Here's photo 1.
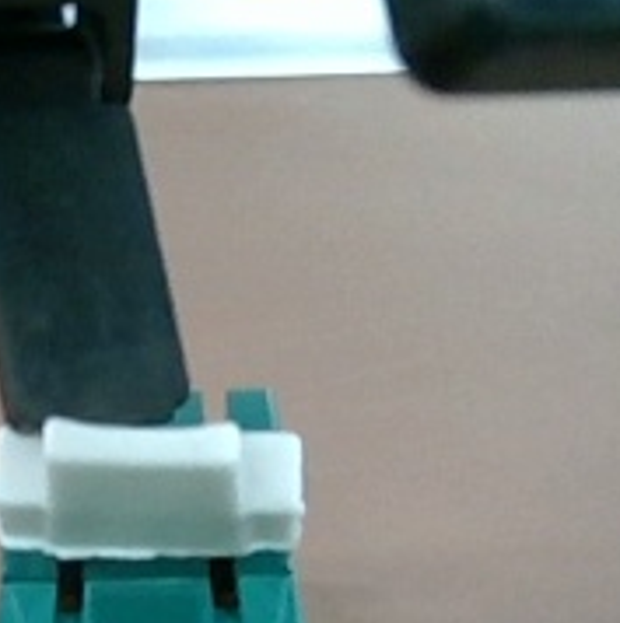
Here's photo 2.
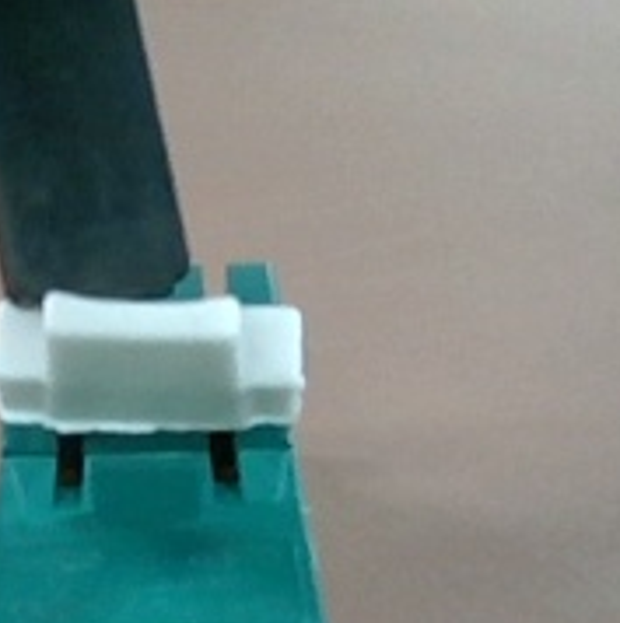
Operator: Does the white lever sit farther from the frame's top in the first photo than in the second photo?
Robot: Yes.
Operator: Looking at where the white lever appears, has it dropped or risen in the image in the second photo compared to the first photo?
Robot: Risen.
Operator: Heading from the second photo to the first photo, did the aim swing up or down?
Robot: Up.
